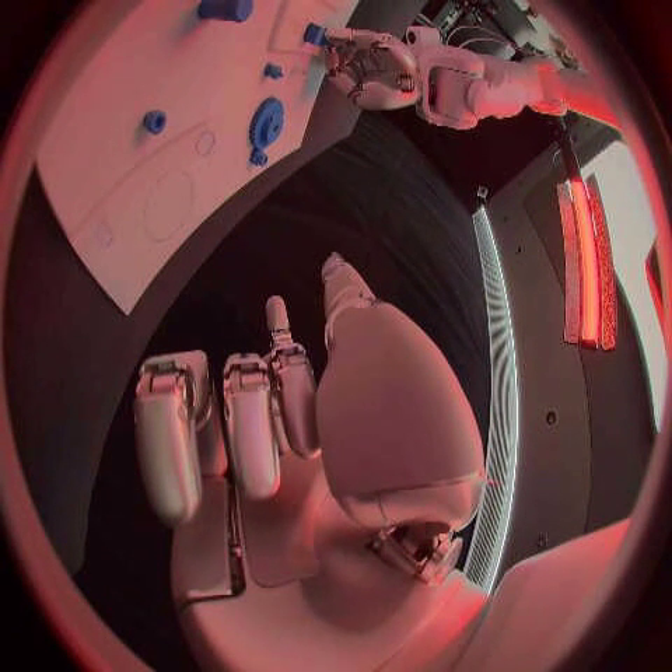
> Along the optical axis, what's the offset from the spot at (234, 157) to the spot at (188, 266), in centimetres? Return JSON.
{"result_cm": 4.6}
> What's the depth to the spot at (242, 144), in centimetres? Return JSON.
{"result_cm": 18.3}
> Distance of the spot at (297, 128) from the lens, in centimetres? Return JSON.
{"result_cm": 27.1}
